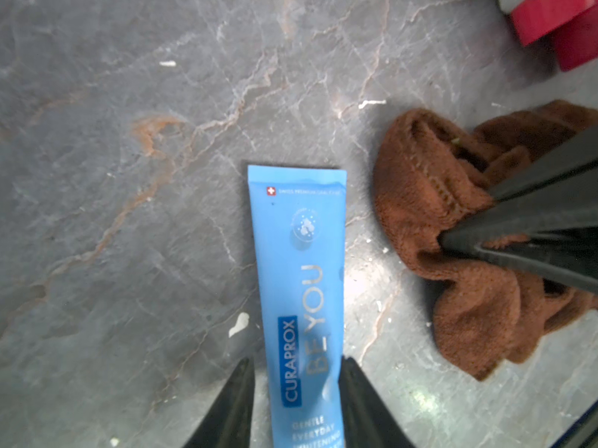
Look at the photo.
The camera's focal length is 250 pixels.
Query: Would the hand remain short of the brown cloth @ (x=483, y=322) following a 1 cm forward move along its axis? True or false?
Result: true
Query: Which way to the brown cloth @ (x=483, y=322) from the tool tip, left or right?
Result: right
